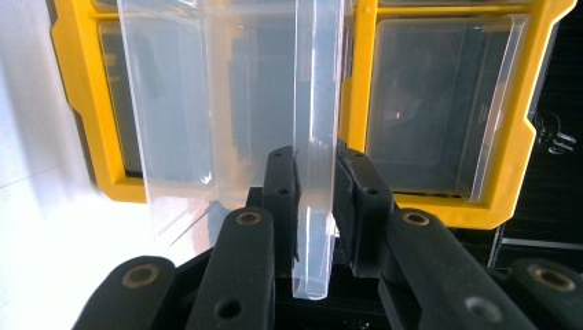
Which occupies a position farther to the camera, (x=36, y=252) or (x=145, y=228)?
(x=145, y=228)

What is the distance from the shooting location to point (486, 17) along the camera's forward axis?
17.4 cm

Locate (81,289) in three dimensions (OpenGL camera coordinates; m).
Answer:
(-0.169, -0.101, -0.239)

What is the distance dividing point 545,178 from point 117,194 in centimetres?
200.7

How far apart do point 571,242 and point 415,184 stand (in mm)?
2134

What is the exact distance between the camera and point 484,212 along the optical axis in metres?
0.196

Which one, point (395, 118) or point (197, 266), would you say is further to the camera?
point (395, 118)

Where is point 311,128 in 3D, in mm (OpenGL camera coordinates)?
(6, 11, -89)

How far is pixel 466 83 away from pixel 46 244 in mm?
303

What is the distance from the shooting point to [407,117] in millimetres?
201

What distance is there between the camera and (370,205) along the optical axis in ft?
0.248

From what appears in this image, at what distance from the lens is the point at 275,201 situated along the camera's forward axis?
0.254 ft

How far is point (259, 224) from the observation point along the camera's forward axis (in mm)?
69

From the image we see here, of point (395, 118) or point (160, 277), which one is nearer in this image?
point (160, 277)

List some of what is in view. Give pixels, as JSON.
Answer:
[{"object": "clear plastic bin", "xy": [315, 138]}]

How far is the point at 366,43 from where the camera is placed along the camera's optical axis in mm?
181

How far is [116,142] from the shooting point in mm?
233

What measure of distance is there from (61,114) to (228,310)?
0.765ft
